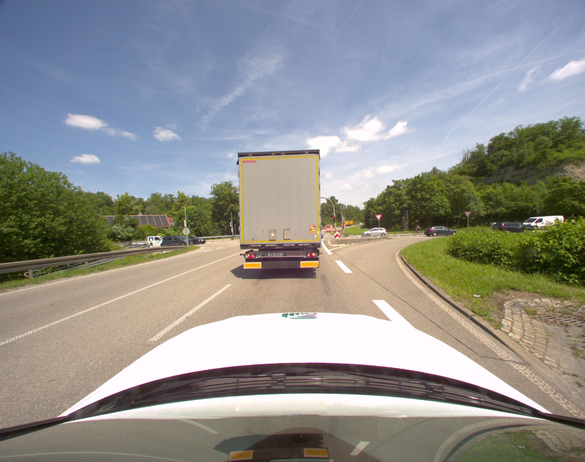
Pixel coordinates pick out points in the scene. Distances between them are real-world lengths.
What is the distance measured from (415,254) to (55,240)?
2316 centimetres

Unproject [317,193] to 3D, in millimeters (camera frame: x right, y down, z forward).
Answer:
(646, -1115, 6765)

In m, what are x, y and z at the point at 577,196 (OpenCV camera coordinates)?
(52.73, -6.12, 41.10)

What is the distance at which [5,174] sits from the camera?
43.7 feet

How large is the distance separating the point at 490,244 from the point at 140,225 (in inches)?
2572

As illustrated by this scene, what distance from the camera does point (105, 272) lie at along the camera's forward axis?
9.14 metres

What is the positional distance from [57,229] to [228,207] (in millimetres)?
46177

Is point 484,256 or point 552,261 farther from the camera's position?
point 484,256

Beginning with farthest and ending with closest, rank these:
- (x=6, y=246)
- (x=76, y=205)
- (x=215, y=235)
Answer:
(x=215, y=235) → (x=76, y=205) → (x=6, y=246)

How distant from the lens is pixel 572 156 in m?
77.1

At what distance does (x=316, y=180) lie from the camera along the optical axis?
22.3ft

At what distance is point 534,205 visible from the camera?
50952 millimetres

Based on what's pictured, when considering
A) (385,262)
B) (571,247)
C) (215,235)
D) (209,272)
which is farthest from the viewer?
(215,235)

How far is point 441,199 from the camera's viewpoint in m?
45.1

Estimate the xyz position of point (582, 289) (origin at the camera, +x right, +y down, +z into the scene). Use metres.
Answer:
(5.84, 1.20, 4.47)

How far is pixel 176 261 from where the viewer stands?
1238 cm

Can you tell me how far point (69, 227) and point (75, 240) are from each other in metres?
1.19

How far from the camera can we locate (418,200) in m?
48.6

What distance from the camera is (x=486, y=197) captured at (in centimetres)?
5997

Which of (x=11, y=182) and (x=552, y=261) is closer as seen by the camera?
(x=552, y=261)

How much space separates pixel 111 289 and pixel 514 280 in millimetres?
9981

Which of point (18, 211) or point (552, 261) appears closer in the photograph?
point (552, 261)

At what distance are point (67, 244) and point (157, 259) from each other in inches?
336
